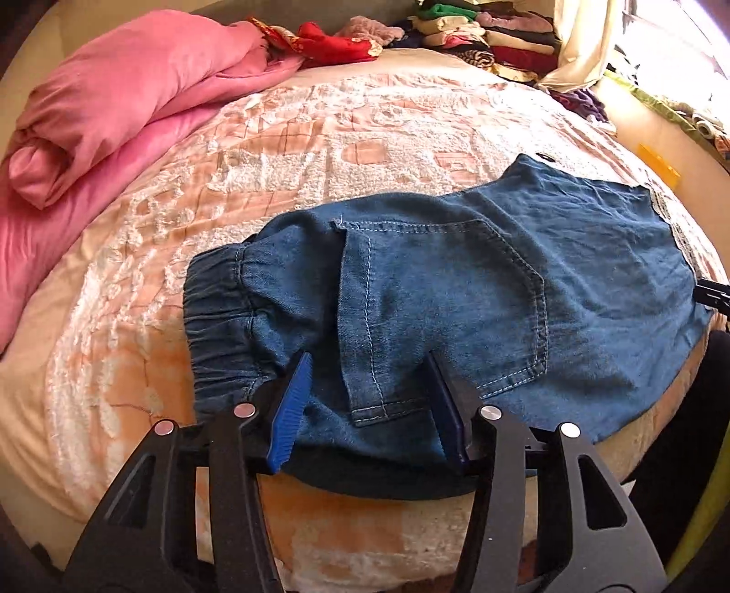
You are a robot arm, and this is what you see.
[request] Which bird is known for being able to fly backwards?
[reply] The hummingbird
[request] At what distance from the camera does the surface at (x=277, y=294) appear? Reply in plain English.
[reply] The surface at (x=277, y=294) sits 11.6 cm from the camera.
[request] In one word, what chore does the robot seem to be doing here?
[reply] Folding
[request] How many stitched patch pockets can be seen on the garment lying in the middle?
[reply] One stitched patch pocket can be seen.
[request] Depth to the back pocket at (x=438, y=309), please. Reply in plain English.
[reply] As far as I can tell, the back pocket at (x=438, y=309) is 12.6 cm from the camera.
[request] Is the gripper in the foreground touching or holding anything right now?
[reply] Its open fingers are resting on or just over the blue denim garment, without clearly gripping it.
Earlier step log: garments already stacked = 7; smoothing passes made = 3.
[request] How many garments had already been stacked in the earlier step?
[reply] 7 garments
